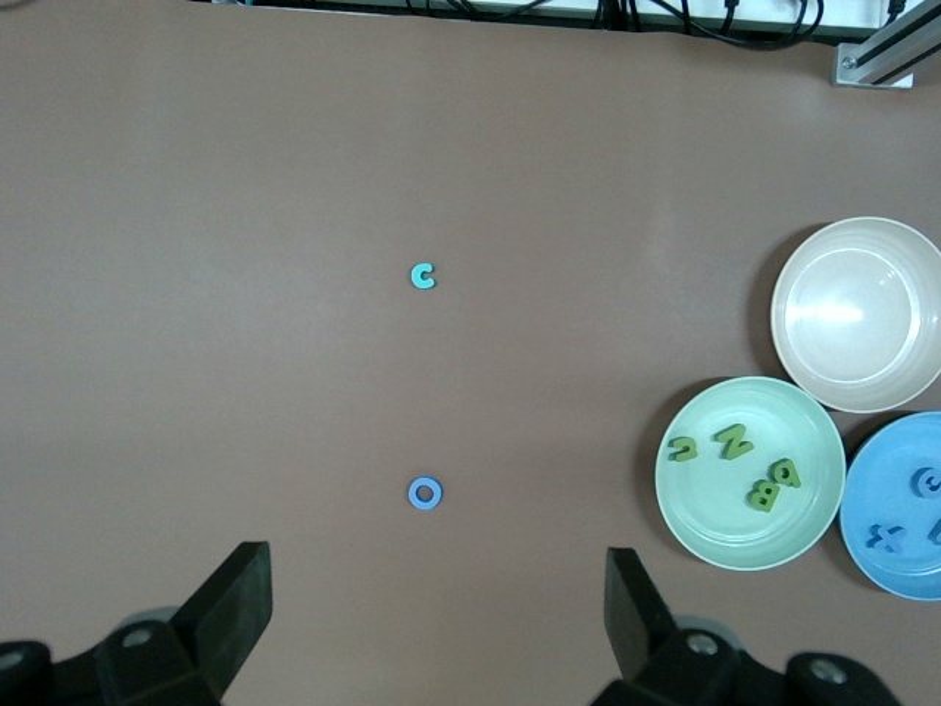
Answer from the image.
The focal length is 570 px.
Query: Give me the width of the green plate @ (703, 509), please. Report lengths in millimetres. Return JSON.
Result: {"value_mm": 196}
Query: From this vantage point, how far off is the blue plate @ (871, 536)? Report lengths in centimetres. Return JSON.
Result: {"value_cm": 59.7}
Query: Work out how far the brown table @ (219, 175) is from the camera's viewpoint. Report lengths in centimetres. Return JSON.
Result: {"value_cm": 55.9}
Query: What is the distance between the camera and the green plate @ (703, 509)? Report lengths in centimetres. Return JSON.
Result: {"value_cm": 58.7}
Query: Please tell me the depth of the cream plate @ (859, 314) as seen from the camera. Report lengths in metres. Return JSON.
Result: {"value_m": 0.590}
